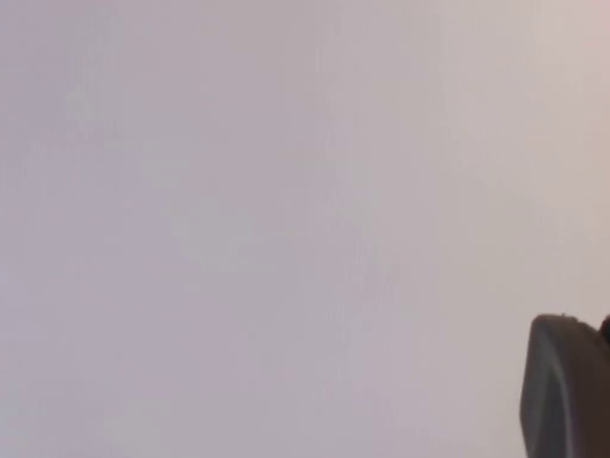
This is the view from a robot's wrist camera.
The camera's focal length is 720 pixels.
The spot at pixel (300, 179) appears at a camera distance of 30.0 inches.
The distance of the spot at pixel (367, 441) from the spot at pixel (300, 179) is about 12.1 inches.
The spot at pixel (440, 384) is at a depth of 32.6 inches.
A string stretched from the spot at pixel (327, 0) to the spot at pixel (440, 384) would measure 17.3 inches.
